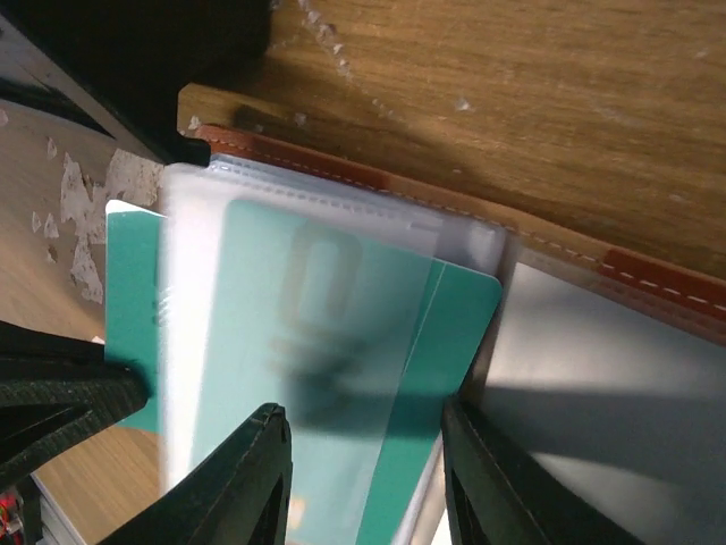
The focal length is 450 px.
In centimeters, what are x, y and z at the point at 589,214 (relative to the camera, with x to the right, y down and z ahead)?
(3.8, -1.0, 7.6)

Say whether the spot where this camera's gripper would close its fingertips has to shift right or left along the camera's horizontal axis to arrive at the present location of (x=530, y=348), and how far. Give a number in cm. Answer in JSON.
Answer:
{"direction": "right", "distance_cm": 3.1}

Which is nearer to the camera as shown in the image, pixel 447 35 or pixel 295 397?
pixel 447 35

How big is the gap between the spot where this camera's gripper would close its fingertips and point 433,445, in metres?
0.02

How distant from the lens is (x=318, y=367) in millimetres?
102

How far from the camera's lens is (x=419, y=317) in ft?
0.29

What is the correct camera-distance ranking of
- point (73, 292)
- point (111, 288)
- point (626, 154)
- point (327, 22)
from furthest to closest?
point (73, 292) > point (111, 288) > point (327, 22) > point (626, 154)

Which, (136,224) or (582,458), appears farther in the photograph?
(136,224)

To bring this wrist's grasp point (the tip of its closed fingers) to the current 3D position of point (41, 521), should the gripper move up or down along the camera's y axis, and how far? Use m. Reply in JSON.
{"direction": "down", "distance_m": 0.148}

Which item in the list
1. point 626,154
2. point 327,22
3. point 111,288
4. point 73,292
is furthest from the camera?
point 73,292

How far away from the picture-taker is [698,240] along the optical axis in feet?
0.22

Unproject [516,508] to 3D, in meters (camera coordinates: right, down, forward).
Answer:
(0.019, 0.030, 0.056)

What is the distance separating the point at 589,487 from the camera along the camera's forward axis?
8.4cm

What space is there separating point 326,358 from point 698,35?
8.6 centimetres

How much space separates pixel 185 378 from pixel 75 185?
0.11 m

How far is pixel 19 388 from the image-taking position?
11.9 cm

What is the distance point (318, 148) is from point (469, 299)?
5.1 centimetres

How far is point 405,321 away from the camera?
0.298 feet

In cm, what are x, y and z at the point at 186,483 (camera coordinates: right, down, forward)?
(-2.5, 2.9, 6.1)

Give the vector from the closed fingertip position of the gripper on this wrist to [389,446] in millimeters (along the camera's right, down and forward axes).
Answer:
(5, 7, 7)

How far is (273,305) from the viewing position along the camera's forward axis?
102 mm

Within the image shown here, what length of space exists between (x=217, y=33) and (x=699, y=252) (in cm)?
9.8

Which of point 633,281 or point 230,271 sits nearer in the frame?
point 633,281

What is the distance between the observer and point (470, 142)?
8.5 centimetres

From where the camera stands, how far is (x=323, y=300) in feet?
0.32
